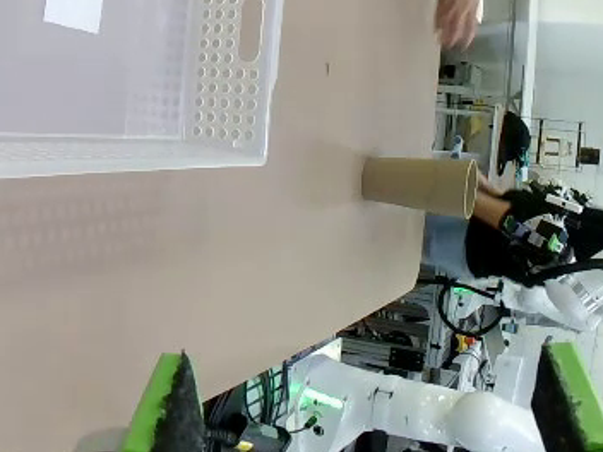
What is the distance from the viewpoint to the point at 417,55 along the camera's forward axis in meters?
1.024

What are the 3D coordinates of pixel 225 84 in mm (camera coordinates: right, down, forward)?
(-61, -110, 475)

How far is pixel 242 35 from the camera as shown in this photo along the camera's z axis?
1.523 ft

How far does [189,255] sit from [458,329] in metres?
2.202

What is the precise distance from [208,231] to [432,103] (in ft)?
2.405

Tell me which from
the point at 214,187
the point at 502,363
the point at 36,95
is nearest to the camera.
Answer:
the point at 36,95

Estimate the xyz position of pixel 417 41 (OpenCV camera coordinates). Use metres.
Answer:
(0.196, -0.313, 1.014)

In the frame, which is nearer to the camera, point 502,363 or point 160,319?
point 160,319

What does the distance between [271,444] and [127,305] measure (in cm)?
54.5

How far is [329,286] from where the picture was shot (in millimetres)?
804

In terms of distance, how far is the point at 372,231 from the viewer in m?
0.924

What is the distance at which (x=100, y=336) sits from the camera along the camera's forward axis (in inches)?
16.94

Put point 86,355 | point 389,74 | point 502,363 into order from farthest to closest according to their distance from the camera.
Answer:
point 502,363
point 389,74
point 86,355

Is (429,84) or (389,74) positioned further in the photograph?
(429,84)

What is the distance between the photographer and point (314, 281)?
0.757m

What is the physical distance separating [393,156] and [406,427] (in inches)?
19.34

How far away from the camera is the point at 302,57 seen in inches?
25.70

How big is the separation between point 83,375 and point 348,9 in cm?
54.5

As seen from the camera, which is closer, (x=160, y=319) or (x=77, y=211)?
(x=77, y=211)

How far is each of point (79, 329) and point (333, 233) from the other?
430 mm

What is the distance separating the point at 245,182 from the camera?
23.13 inches

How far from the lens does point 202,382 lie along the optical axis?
557 mm

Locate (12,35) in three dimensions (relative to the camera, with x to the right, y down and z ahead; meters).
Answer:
(-0.171, -0.108, 0.326)
